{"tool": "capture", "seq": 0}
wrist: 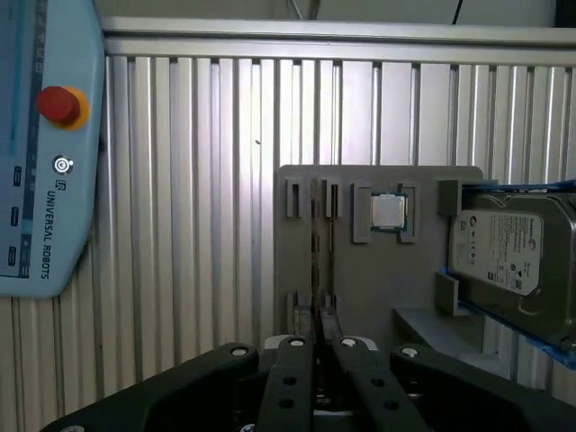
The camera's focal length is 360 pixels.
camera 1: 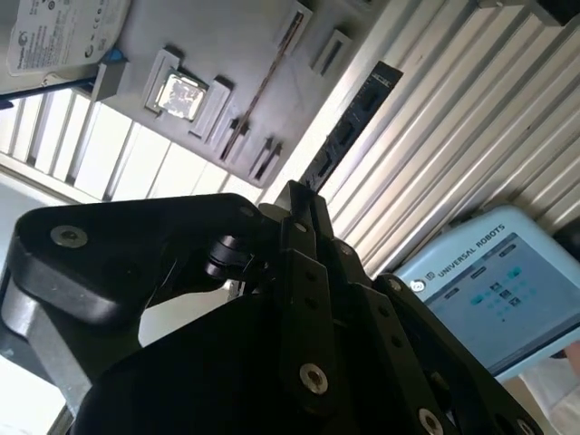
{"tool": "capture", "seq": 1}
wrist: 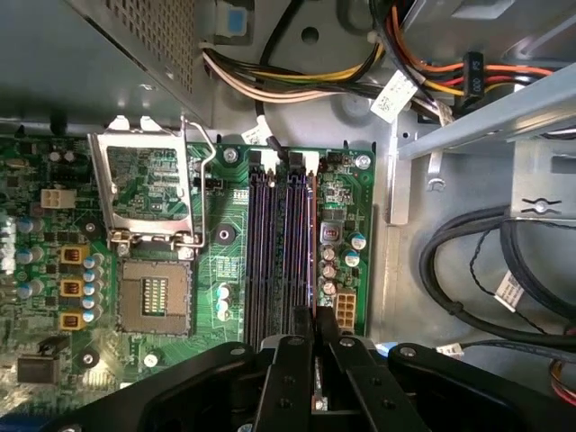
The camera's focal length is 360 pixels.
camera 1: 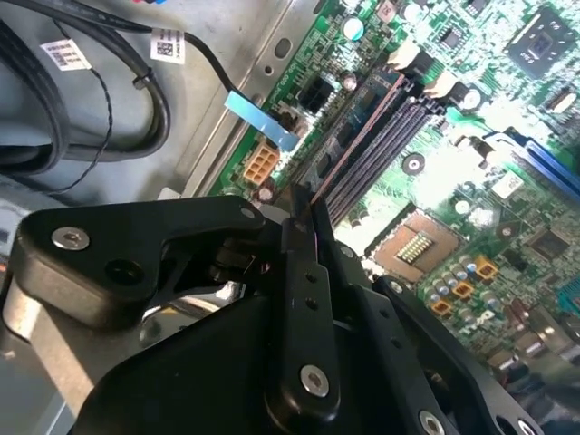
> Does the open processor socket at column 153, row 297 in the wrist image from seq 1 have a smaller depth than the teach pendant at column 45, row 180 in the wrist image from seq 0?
Yep
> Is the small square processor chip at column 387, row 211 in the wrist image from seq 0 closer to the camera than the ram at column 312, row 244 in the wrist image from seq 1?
Nope
